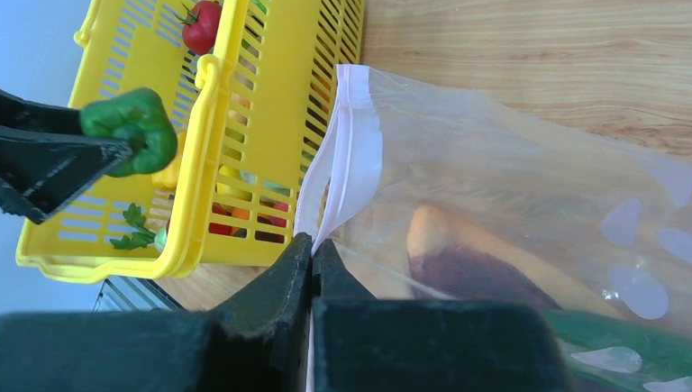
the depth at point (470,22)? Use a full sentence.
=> Point (470,22) has a depth from the camera of 0.447 m.
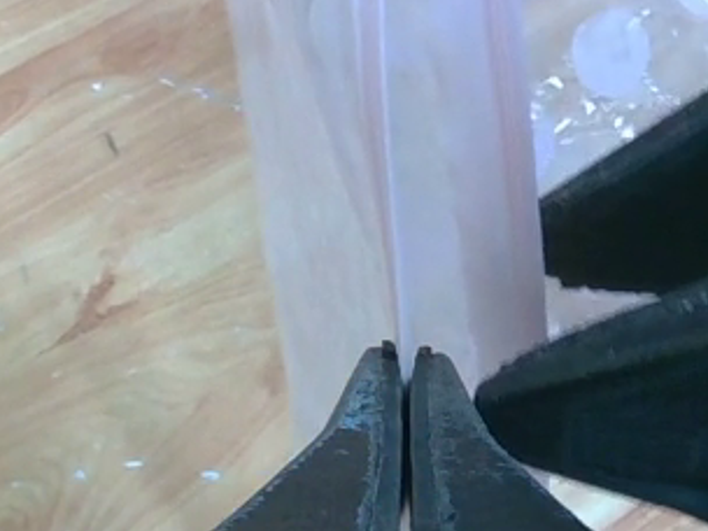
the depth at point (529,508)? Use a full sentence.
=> Point (529,508) has a depth from the camera of 0.089 m.
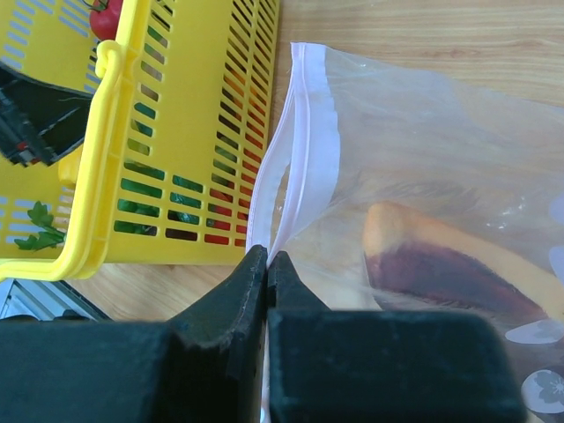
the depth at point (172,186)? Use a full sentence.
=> Point (172,186) has a depth from the camera of 0.310 m.
